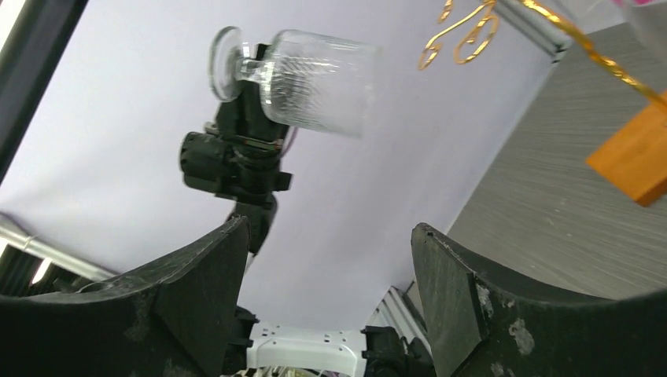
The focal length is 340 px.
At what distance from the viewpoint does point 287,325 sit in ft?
2.926

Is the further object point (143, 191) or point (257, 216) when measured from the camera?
point (143, 191)

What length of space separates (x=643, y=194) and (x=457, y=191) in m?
0.452

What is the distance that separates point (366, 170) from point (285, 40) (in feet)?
2.002

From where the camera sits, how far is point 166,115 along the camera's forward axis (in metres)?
0.752

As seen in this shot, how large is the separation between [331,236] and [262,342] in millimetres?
352

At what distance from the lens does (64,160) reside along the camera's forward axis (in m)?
0.744

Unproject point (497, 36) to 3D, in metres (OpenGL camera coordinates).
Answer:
(0.392, 0.371, -0.814)

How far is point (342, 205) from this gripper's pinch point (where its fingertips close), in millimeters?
698

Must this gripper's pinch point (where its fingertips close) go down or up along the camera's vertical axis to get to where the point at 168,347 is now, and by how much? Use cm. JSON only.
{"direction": "down", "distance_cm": 2.0}

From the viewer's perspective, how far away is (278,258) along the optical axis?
86.0 cm

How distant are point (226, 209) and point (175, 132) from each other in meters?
0.207

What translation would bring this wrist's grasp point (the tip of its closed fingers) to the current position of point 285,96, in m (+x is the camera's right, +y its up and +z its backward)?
(-0.033, 0.084, -0.096)

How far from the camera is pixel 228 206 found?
2.644 ft

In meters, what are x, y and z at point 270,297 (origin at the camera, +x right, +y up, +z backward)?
(-0.167, -0.276, -0.870)

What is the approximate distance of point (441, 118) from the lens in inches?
32.94

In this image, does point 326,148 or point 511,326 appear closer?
point 511,326

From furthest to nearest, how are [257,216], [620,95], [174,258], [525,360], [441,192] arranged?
1. [441,192]
2. [620,95]
3. [257,216]
4. [174,258]
5. [525,360]

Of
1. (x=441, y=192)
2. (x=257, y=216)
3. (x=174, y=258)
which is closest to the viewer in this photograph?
(x=174, y=258)

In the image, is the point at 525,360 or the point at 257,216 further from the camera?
the point at 257,216

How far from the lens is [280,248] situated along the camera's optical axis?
2.783ft

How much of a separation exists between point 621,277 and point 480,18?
2.106 ft

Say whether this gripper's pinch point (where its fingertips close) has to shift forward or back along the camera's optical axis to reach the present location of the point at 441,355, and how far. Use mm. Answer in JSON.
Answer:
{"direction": "back", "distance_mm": 42}

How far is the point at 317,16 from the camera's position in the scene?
75.5cm

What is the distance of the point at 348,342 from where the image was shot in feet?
1.886

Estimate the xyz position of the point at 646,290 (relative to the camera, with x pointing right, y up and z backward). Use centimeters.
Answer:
(35.9, -11.7, -38.8)

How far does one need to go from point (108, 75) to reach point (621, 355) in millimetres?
896
